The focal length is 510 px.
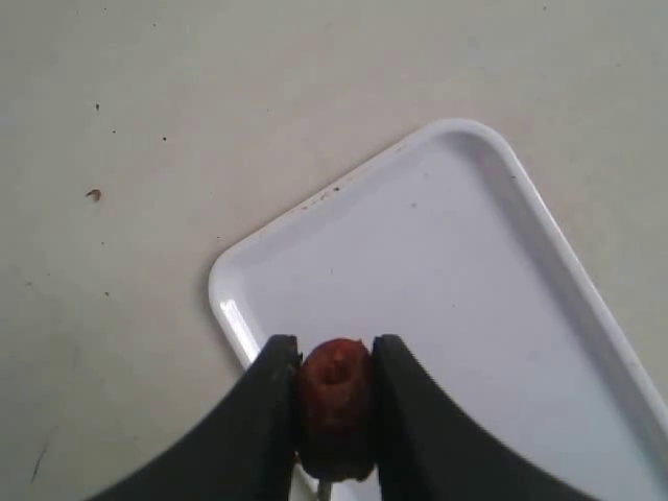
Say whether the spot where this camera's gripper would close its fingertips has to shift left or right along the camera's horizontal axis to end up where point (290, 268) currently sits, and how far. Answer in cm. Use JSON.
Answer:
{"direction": "left", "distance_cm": 2.6}

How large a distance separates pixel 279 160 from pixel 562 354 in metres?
0.18

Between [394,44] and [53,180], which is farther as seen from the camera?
[53,180]

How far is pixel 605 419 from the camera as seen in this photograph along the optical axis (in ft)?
0.83

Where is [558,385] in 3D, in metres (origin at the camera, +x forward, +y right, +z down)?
(0.259, 0.113, 0.077)

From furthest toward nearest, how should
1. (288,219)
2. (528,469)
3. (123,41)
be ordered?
(123,41) > (288,219) > (528,469)

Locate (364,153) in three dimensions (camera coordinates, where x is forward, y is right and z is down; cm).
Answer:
(27.4, 1.8, -4.1)

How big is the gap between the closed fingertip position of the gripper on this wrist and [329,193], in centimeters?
16.5

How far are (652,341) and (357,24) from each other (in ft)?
0.69

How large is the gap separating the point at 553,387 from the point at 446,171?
0.397 feet

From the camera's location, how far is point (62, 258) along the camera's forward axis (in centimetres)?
35.6

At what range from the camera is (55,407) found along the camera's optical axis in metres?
0.38

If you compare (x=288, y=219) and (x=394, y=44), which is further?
(x=288, y=219)

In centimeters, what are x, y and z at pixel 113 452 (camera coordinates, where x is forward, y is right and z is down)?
(36.8, -15.5, 15.7)

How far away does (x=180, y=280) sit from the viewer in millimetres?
327

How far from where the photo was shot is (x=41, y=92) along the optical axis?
34.0cm

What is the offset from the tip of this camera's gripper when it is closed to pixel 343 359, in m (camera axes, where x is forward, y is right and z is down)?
(-0.013, 0.001, -0.007)

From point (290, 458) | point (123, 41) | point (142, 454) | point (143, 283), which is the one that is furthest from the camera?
point (142, 454)

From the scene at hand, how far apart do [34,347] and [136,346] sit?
0.09 meters

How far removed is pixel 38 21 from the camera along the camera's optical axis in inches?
13.08

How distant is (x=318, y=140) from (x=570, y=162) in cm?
12.6

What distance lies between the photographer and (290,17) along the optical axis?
27.6 centimetres

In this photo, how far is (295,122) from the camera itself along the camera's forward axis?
0.28 metres

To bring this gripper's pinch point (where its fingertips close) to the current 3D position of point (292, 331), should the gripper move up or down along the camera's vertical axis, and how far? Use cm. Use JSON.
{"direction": "down", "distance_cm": 2.6}

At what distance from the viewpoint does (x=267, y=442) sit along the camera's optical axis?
0.08 meters

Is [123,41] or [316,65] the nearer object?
[316,65]

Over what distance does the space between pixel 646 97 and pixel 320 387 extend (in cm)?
21.0
